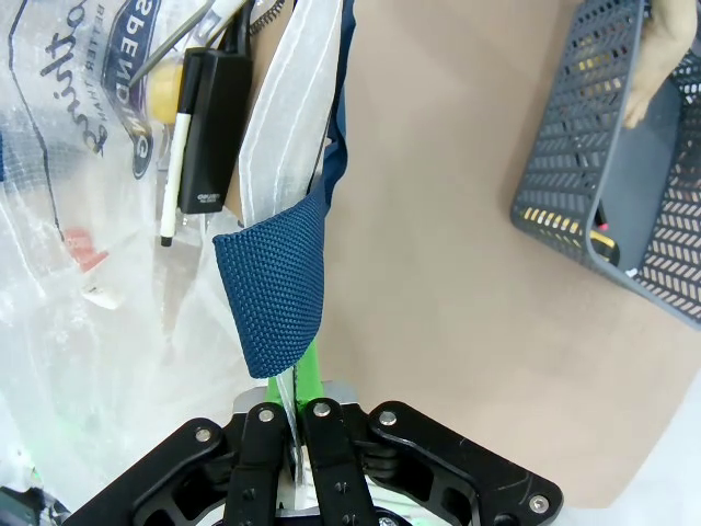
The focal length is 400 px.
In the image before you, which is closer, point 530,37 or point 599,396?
point 530,37

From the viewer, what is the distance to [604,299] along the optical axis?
0.393 meters

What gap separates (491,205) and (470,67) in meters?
0.137

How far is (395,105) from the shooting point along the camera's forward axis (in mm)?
340

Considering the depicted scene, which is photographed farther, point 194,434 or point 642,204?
point 642,204

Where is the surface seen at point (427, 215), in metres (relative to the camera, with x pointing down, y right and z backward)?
(-0.052, 0.071, -0.362)

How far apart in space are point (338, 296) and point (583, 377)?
12.37 inches

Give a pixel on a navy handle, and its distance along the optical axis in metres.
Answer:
[275, 285], 0.097 metres

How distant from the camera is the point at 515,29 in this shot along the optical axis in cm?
32.8

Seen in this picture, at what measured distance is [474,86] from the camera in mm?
340

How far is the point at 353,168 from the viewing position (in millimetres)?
350

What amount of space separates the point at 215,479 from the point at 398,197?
0.304m

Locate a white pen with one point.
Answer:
(175,168)

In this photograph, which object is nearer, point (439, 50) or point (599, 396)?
point (439, 50)

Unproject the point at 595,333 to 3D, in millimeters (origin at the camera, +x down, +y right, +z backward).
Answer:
(74, 287, -401)

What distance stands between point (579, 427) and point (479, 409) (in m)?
0.166

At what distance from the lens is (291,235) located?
0.098 metres

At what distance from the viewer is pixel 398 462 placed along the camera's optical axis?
0.306 ft

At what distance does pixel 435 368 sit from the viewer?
394 millimetres
